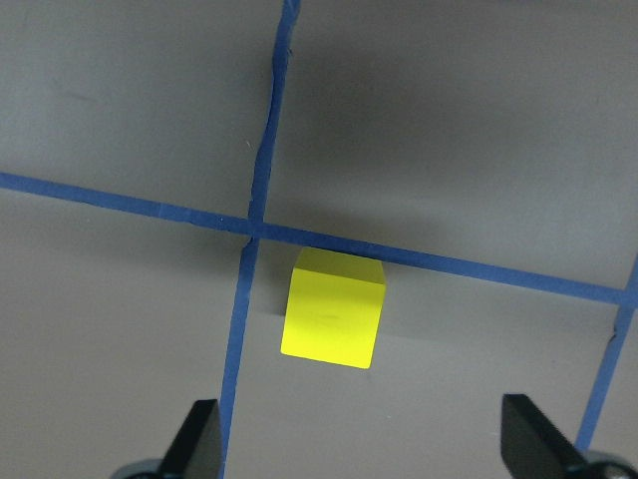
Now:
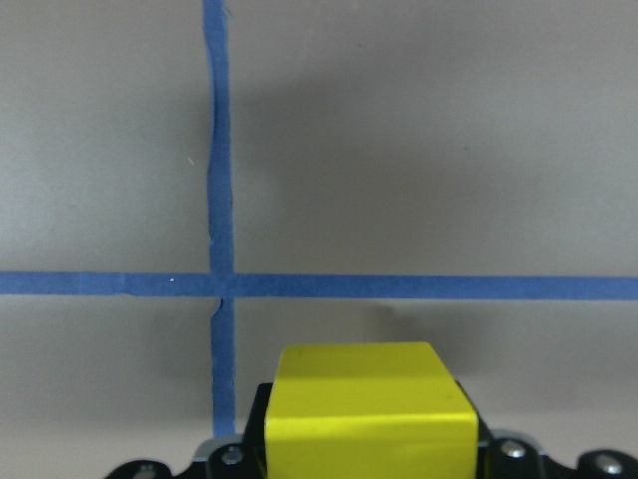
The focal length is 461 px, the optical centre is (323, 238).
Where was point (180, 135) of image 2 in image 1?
[243, 124]
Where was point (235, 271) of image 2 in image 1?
[264, 221]
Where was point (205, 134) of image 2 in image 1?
[260, 127]
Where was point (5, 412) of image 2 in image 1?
[95, 286]
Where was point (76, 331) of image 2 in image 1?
[152, 241]
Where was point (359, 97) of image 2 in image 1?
[365, 121]
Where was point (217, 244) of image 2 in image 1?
[255, 201]
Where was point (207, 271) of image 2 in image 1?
[245, 217]
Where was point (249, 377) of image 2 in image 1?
[260, 291]
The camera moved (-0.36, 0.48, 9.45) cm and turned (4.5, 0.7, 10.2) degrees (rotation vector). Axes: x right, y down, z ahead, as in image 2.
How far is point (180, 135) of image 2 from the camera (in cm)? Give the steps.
In image 1: (243, 124)
Lens distortion: small
With the camera's turn undone = (243, 124) rotated by (-4.5, -0.7, -10.2) degrees = (223, 178)
Parallax in x = 223 - 180 = 43 px
Pixels from centre = 223 - 323 = -100 px
Depth = (focal length * move right - pixels from centre * move ahead) / parallax = (461 * (-0.36) - (-100) * 9.45) / 43 = (-165.96 - (-945)) / 43 = 779.04 / 43 = 18.1 cm
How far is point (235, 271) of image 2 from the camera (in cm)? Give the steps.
In image 1: (264, 221)
Lens distortion: small
With the camera's turn undone = (264, 221) rotated by (-4.5, -0.7, -10.2) degrees = (259, 268)
Parallax in x = 259 - 235 = 24 px
Pixels from centre = 259 - 323 = -64 px
Depth = (focal length * move right - pixels from centre * move ahead) / parallax = (461 * (-0.36) - (-64) * 9.45) / 24 = (-165.96 - (-604.8)) / 24 = 438.84 / 24 = 18.3 cm
